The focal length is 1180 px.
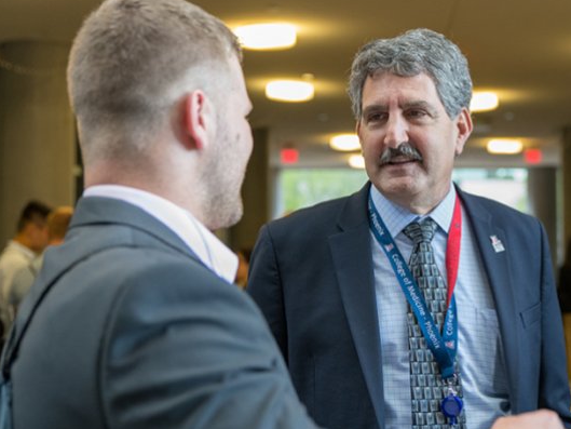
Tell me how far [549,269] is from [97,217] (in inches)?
64.5

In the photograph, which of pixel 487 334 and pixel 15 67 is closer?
pixel 487 334

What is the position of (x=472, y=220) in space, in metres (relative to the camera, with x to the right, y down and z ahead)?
(0.44, 0.02, 2.75)

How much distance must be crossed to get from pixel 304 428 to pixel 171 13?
0.55 m

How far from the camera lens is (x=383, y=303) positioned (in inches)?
103

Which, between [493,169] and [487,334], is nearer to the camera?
[487,334]

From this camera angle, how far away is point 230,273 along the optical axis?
1.55 m

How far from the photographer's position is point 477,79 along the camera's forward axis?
15193mm

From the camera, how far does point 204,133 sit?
4.82 feet

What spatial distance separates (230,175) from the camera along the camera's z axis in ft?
5.05

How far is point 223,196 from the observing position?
1.53 m

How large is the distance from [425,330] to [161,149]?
1209 millimetres

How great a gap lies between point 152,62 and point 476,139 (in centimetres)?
2203

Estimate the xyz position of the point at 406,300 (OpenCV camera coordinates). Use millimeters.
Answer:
(267, 190, 2604)

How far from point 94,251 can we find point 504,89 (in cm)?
1525

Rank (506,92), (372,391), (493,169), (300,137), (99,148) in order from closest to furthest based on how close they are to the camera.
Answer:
1. (99,148)
2. (372,391)
3. (506,92)
4. (300,137)
5. (493,169)

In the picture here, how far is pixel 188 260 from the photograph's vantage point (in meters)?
1.32

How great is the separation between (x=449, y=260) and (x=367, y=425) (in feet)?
1.36

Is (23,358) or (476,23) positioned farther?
(476,23)

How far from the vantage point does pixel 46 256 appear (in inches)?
56.9

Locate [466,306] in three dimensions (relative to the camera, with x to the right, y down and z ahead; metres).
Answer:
(0.40, 0.20, 2.61)

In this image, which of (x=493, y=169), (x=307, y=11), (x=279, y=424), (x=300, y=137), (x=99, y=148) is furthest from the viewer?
(x=493, y=169)

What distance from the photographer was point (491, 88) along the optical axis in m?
16.0
